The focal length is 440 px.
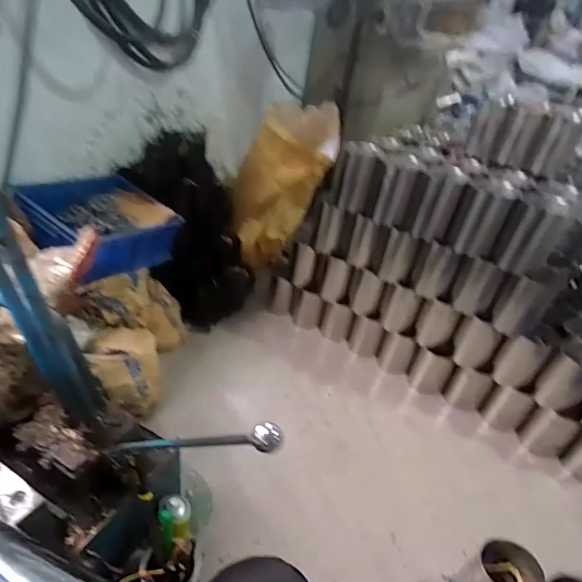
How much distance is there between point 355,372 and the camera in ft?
5.351

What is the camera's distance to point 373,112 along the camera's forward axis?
226.4 cm

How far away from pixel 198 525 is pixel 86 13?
4.189 ft

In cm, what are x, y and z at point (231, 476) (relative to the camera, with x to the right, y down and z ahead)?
(-16.2, 50.5, 111.8)

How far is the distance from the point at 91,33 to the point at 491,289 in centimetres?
125.5

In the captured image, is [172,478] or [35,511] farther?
[172,478]

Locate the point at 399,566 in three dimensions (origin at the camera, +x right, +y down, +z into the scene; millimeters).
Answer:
(248, 629, 950)

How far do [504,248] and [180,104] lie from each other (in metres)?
1.190

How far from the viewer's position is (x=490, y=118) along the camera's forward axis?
4.594ft

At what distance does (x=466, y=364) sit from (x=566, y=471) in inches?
15.81

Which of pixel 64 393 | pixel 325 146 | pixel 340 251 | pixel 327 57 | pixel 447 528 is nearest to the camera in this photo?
pixel 64 393

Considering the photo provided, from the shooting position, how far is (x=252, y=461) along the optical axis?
1167mm

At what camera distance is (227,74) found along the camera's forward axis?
1812 mm

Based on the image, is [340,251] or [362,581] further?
[340,251]

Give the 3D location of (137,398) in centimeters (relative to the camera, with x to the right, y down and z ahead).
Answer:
(-42.1, 29.6, 113.3)

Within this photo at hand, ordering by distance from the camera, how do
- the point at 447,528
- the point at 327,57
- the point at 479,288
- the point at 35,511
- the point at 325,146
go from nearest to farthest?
1. the point at 35,511
2. the point at 447,528
3. the point at 479,288
4. the point at 325,146
5. the point at 327,57

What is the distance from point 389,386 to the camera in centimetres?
156.8

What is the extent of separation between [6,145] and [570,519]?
178.8 centimetres

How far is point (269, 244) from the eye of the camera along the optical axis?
1.989 metres

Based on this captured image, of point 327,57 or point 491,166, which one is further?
point 327,57

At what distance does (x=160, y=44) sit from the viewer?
148.4 cm

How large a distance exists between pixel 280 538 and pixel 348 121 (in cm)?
166.6

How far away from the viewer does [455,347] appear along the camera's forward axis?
140.3cm
